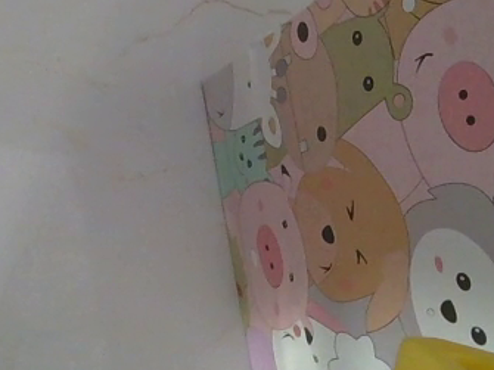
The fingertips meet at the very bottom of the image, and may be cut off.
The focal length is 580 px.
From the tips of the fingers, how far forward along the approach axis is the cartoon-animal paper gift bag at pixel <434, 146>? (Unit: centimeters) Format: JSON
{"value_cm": 9.6}
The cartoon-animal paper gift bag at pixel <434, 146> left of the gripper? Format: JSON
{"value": false}
